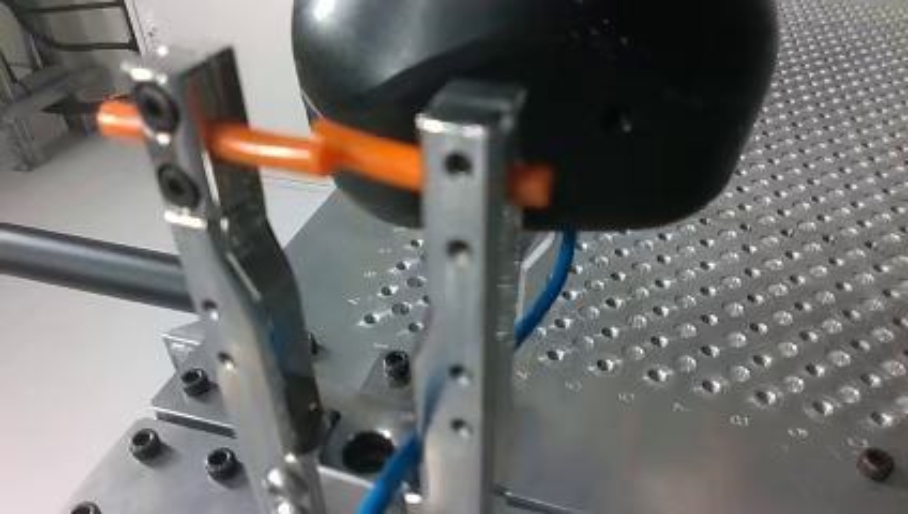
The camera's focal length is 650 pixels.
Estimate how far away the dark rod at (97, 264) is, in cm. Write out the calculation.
Physical size ≈ 3.0 cm
Edges: (92, 292), (103, 240)
Size in the image = sqrt((103 - 92)^2 + (292 - 240)^2) = 53 px
Depth = focal length * physical size / size in the image = 650 * 3.0 / 53 = 36.8 cm
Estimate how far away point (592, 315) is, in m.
0.287
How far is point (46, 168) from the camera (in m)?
1.846
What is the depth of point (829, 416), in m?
0.241
